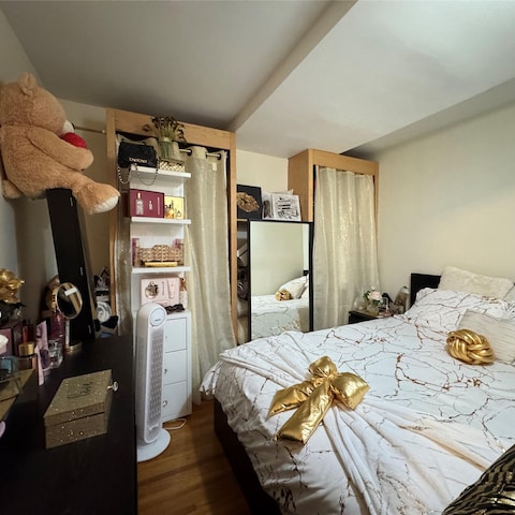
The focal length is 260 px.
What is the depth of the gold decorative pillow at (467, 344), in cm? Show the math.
Opposite edges: (446, 338), (494, 358)
True size ~ 32.9 cm
Size in pixels = sqrt((494 - 446)**2 + (358 - 338)**2) = 52 px
Depth = focal length * true size / size in pixels = 260 * 32.9 / 52 = 164.5 cm
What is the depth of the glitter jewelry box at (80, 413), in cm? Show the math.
Opposite edges: (110, 369), (46, 448)
True size ~ 27.3 cm
Size in pixels = sqrt((110 - 46)**2 + (448 - 369)**2) = 102 px
Depth = focal length * true size / size in pixels = 260 * 27.3 / 102 = 69.6 cm
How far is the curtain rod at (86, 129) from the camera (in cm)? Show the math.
Opposite edges: (73, 126), (105, 131)
True size ~ 26.1 cm
Size in pixels = sqrt((105 - 73)**2 + (131 - 126)**2) = 32 px
Depth = focal length * true size / size in pixels = 260 * 26.1 / 32 = 212.1 cm
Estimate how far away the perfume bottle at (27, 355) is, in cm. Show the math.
Opposite edges: (28, 341), (28, 368)
True size ~ 9.2 cm
Size in pixels = 368 - 341 = 27 px
Depth = focal length * true size / size in pixels = 260 * 9.2 / 27 = 88.6 cm
